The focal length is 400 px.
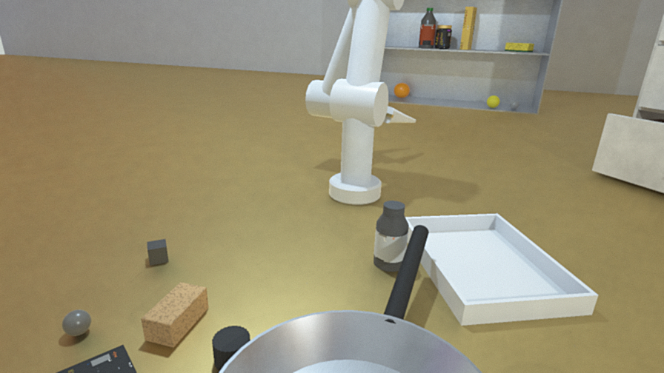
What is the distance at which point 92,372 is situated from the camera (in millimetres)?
377

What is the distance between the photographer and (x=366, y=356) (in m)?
0.41

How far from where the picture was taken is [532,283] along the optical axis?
0.55 metres

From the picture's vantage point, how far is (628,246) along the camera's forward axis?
0.66 m

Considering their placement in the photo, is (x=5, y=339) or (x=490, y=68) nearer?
(x=5, y=339)

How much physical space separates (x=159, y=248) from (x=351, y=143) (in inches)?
15.14

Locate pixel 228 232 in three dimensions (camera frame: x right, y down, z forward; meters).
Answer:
(-0.173, 0.076, 0.670)

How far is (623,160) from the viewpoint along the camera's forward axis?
93.8cm

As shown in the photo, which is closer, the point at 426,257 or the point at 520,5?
the point at 426,257

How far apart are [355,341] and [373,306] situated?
8.9 cm

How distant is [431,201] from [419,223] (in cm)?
15.3

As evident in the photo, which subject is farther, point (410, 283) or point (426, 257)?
point (426, 257)

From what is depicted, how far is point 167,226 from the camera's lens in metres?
0.68

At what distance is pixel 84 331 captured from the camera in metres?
0.44

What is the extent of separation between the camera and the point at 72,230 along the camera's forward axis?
0.66 meters

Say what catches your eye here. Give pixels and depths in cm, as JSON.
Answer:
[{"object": "cap", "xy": [228, 343], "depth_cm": 39.6}, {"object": "block", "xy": [157, 251], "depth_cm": 56.7}, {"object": "tray", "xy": [497, 271], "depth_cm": 57.4}, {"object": "bottle", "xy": [390, 237], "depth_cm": 55.2}]

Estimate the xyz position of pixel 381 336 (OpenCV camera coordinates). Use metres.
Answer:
(0.051, 0.154, 0.411)

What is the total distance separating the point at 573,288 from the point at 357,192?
387mm
